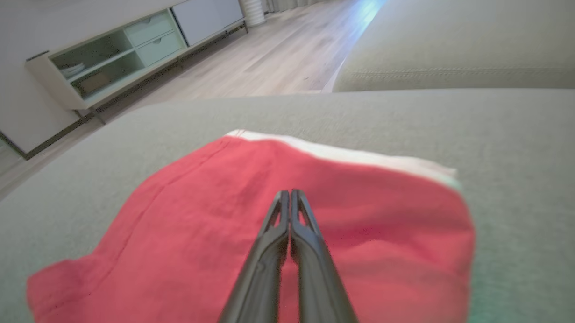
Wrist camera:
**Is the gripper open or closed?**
The gripper looks closed, with the tips of its fingers together.

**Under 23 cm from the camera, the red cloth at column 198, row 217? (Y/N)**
Y

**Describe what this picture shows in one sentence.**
A dark gripper points at a red cloth with a white edge lying on a grey-green padded surface, with a low cabinet on a wooden floor in the background.

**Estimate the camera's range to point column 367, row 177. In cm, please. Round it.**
11

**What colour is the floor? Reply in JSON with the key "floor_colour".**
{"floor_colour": "light brown"}

